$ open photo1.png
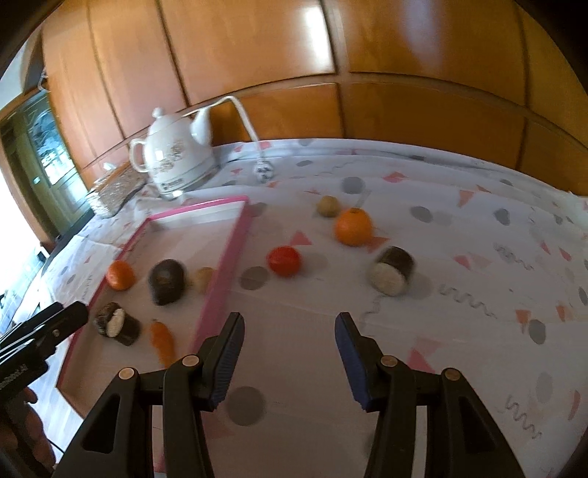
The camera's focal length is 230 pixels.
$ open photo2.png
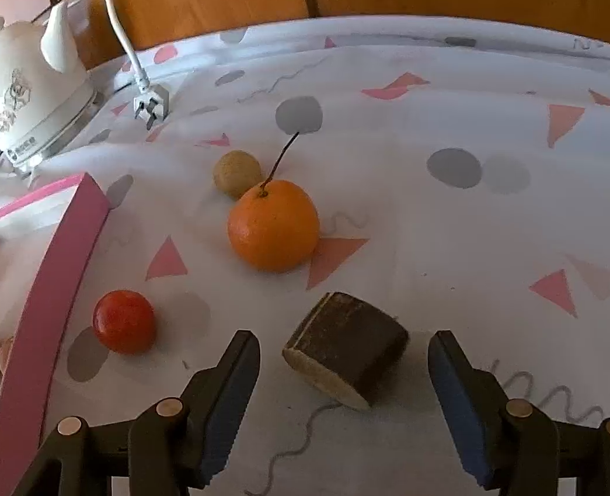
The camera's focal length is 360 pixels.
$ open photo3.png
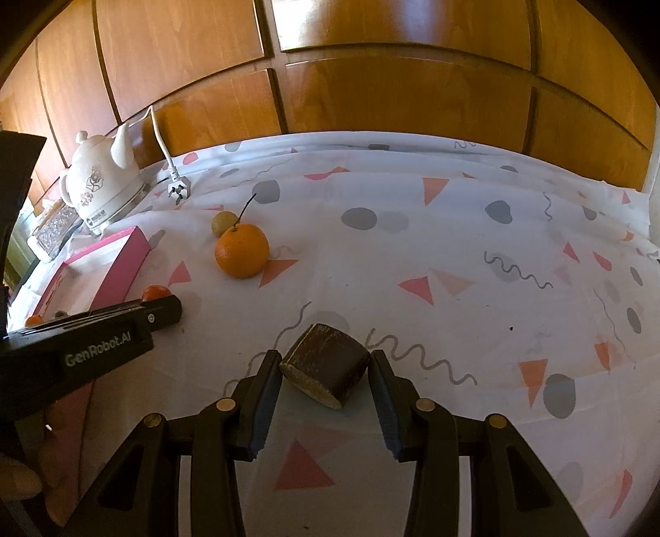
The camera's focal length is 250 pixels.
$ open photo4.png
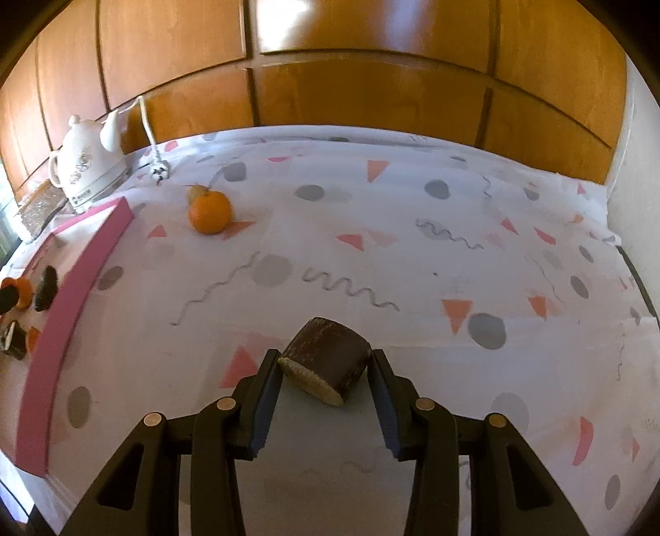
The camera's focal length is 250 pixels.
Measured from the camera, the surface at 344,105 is 32.5 cm away.
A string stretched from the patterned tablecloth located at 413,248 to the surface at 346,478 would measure 16.6 cm.
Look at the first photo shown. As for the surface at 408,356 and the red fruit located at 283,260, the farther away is the red fruit located at 283,260.
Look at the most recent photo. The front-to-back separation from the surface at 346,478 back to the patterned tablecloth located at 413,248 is 10.2 cm.
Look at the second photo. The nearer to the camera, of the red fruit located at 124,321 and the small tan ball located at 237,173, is the red fruit.
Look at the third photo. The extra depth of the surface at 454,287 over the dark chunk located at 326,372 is 5.6 cm.
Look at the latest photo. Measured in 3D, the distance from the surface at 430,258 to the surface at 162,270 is 21.3 cm.
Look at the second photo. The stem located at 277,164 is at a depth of 20.5 cm.
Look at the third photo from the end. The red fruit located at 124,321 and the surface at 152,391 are 3.2 cm apart.
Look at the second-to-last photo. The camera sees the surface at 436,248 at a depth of 17.9 cm.
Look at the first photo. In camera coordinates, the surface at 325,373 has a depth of 14.5 cm.
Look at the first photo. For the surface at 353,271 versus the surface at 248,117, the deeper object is the surface at 248,117.
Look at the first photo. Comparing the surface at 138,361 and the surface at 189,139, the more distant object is the surface at 189,139.
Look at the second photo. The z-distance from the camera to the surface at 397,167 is 18.4 cm.
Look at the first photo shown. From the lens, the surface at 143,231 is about 30.3 cm away.
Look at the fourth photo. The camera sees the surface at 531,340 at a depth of 13.0 cm.
